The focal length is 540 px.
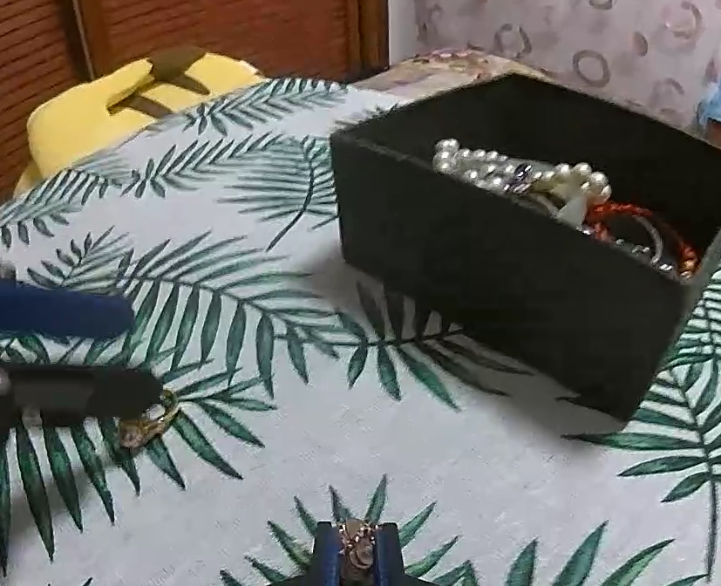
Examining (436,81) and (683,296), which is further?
(436,81)

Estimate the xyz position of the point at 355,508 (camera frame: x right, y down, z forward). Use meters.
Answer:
(-0.001, 0.057, 0.134)

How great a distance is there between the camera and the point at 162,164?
321 millimetres

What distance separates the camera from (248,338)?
0.618 feet

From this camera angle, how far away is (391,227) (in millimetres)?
186

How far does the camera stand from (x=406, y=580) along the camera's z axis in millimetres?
91

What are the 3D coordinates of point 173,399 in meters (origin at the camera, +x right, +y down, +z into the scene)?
(-0.061, 0.033, 0.166)

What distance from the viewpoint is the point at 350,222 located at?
0.202m

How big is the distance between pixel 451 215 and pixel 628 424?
8.5 cm

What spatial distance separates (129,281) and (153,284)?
13 millimetres

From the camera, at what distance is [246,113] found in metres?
0.378

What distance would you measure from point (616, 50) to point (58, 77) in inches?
70.43

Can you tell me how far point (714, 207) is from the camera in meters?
0.198

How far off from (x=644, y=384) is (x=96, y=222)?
0.887ft

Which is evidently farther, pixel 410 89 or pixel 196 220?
pixel 410 89

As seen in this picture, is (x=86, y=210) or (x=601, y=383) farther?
(x=86, y=210)

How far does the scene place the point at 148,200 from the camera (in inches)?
11.15
